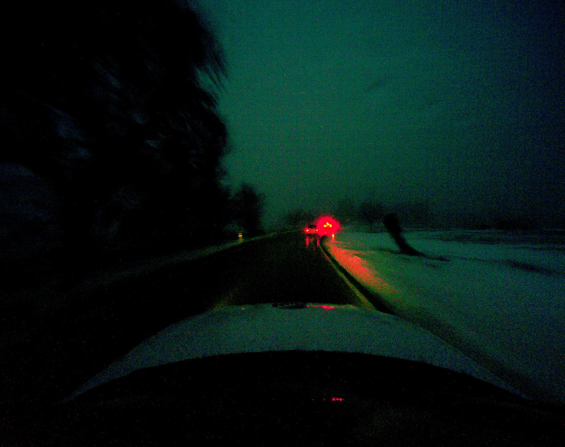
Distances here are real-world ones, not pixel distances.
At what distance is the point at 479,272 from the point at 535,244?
420 inches

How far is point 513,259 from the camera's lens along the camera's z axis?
8143mm

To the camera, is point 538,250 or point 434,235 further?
point 434,235

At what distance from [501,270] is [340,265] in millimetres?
4823

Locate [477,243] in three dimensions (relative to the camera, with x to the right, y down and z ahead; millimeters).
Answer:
(12356, 1339, 13642)

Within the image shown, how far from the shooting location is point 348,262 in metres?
7.94

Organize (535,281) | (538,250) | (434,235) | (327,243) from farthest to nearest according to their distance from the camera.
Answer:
1. (434,235)
2. (327,243)
3. (538,250)
4. (535,281)

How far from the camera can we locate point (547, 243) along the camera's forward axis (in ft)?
40.9

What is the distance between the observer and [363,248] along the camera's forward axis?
11860 mm

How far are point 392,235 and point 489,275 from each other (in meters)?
4.30

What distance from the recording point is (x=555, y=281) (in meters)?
5.38

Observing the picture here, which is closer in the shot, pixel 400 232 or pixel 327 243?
pixel 400 232

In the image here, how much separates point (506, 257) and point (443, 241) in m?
6.95

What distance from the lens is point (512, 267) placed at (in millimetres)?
6771

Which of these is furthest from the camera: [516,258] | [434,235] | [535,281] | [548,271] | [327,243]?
[434,235]

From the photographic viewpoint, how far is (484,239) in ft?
49.6

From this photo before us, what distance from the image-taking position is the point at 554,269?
6.55 metres

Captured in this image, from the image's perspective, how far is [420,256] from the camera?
876 centimetres

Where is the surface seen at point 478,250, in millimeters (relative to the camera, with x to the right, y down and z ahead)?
(9654, 1386, 10633)

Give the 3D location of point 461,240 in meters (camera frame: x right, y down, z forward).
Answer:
(12.73, 1.28, 15.36)

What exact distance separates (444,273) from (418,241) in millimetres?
11266

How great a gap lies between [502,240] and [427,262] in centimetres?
1189

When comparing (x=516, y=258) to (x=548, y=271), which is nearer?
(x=548, y=271)
